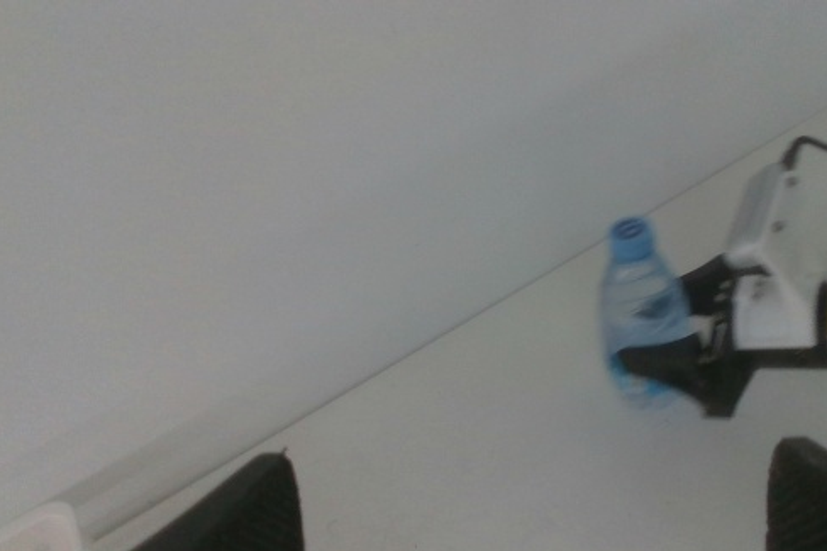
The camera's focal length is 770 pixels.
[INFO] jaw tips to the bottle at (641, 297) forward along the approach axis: 15 in
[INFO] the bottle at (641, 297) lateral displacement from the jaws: right 3 in
